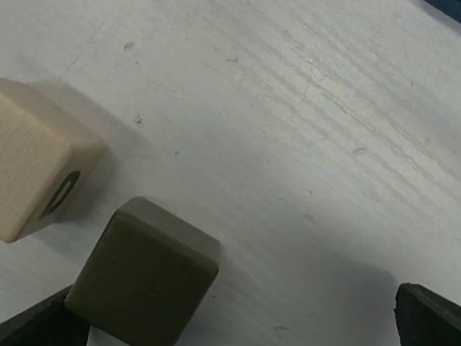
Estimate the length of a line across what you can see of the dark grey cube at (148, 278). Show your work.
True size: about 2.8 cm
Endpoints: (95, 248), (197, 306)
Size in pixels = sqrt((197 - 95)^2 + (306 - 248)^2) = 117 px
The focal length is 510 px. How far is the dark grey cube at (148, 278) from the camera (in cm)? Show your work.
Depth = focal length * true size / size in pixels = 510 * 2.8 / 117 = 12.2 cm
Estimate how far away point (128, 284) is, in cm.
12.1
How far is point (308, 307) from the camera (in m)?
0.15
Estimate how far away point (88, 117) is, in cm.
14.3
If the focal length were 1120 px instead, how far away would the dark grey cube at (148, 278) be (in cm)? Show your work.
Depth = focal length * true size / size in pixels = 1120 * 2.8 / 117 = 26.8 cm
